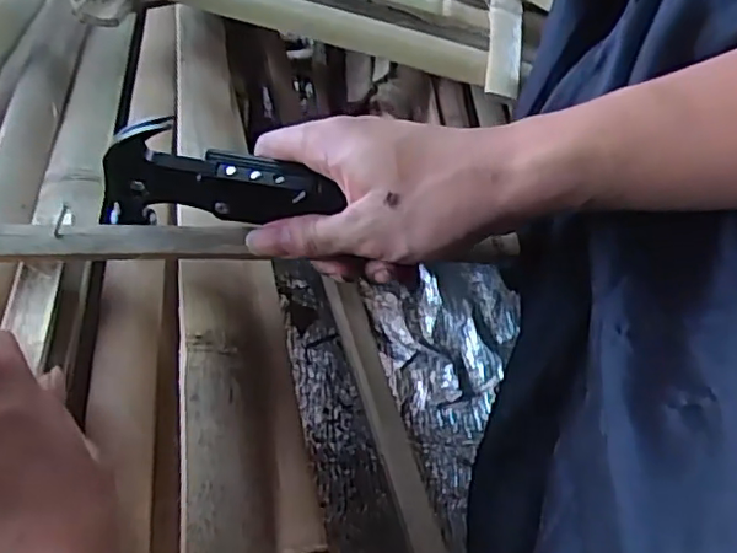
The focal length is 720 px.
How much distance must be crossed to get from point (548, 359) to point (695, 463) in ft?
0.41

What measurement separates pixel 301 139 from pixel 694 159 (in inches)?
6.63

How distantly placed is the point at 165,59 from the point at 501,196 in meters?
0.27

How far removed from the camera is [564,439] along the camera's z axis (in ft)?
1.03

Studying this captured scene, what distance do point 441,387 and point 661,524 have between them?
0.24 meters

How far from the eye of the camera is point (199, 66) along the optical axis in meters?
0.46

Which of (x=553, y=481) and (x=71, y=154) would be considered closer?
(x=553, y=481)

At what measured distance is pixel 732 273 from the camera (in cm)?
28.5

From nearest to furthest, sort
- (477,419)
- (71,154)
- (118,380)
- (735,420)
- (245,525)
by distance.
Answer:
(735,420) < (245,525) < (118,380) < (71,154) < (477,419)

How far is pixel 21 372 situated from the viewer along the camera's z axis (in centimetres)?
21.8

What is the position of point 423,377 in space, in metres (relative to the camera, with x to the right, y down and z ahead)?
(0.034, 0.064, 0.456)

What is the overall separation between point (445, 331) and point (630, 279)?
186 mm

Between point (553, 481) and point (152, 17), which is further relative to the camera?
point (152, 17)

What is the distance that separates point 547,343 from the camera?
0.35 m

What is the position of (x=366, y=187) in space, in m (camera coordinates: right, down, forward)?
(-0.001, -0.039, 0.317)

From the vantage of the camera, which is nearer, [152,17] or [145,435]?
[145,435]

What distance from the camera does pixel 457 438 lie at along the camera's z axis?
0.43m

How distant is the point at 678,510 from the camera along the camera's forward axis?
218mm

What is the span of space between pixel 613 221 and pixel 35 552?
258mm

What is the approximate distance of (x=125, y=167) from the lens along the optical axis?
32.4 cm

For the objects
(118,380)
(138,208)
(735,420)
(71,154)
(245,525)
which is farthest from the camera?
(71,154)

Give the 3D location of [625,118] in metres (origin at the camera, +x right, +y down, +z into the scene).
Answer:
(0.101, -0.062, 0.285)

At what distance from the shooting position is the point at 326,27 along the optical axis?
0.46 metres
